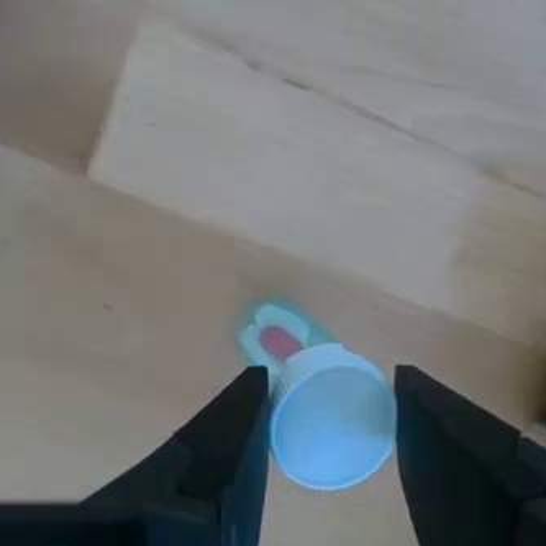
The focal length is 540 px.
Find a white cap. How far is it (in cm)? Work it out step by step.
Position in the image: (332, 435)
Endpoints: (333, 343), (333, 489)
Span in the image = 489 - 343 = 146 px
Actual span: about 2.8 cm
Distance from the camera = focal length * actual span / span in the image = 540 * 2.8 / 146 = 10.4 cm
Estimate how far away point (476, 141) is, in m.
0.165
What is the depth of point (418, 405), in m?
0.090
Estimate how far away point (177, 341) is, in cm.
16.1
